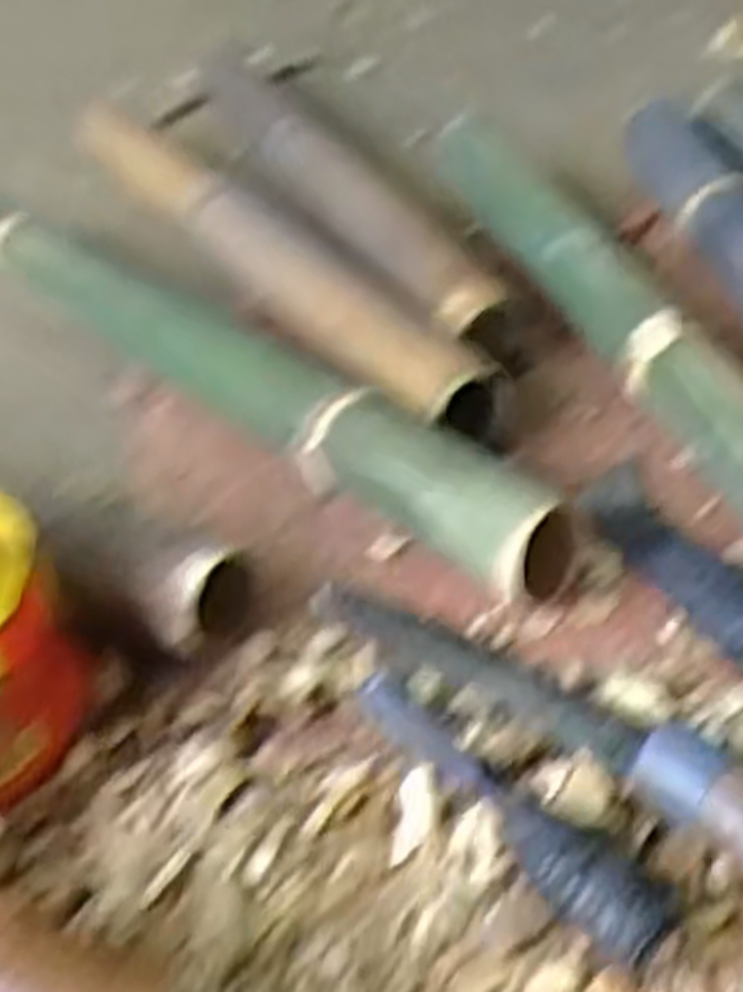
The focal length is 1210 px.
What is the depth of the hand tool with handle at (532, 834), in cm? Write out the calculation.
Endpoints: (362, 687), (661, 942)
Actual size ≈ 17.0 cm
Size in the image = √((661 - 362)² + (942 - 687)²) = 393 px
Distance from the camera = focal length × actual size / size in the image = 1210 × 17.0 / 393 = 52.3 cm
